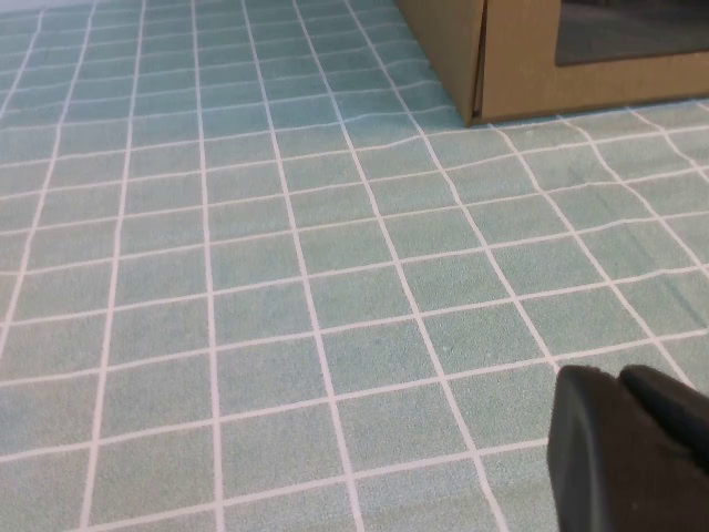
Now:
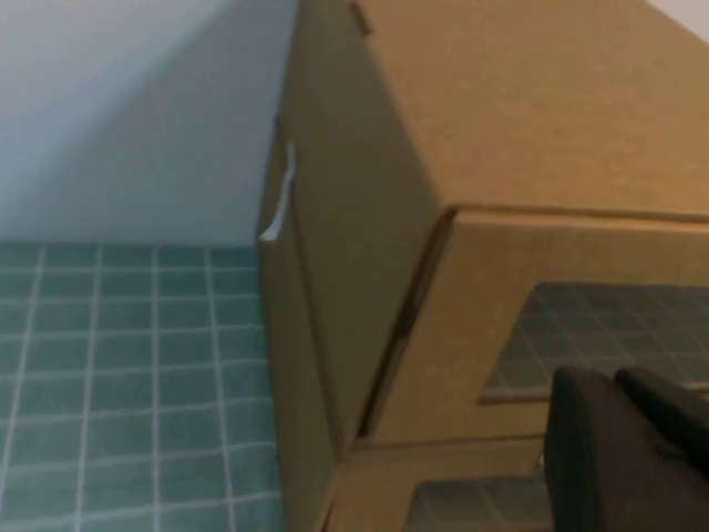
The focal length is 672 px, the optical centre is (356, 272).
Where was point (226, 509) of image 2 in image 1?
[393, 92]
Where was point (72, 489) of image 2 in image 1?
[257, 93]
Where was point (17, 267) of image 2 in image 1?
[174, 4]
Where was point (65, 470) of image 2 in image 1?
[248, 86]
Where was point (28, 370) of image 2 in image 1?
[200, 46]
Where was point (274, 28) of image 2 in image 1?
out of view
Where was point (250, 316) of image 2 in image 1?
[384, 5]
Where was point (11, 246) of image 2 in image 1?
out of view
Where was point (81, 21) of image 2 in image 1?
out of view
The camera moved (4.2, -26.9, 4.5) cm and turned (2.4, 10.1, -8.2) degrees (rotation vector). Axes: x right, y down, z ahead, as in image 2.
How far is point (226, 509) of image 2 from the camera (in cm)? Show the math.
Match in image 1: (393, 92)
Lens distortion: small
Corrected for the turn = (393, 92) rotated by (-2.4, -10.1, 8.2) degrees = (298, 120)
Disparity in y = 120 - 509 = -389 px
Pixels from centre = 120 - 272 = -152 px
Depth = (focal length * move down - pixels from centre * move ahead) / disparity = (672 * (-26.9) - (-152) * 4.5) / (-389) = (-18076.8 - (-684)) / (-389) = -17392.8 / (-389) = 44.7 cm
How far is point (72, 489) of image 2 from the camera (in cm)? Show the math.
Match in image 1: (257, 93)
Lens distortion: small
Corrected for the turn = (257, 93) rotated by (-2.4, -10.1, 8.2) degrees = (160, 95)
Disparity in y = 95 - 489 = -394 px
Pixels from centre = 95 - 272 = -177 px
Depth = (focal length * move down - pixels from centre * move ahead) / disparity = (672 * (-26.9) - (-177) * 4.5) / (-394) = (-18076.8 - (-796.5)) / (-394) = -17280.3 / (-394) = 43.9 cm
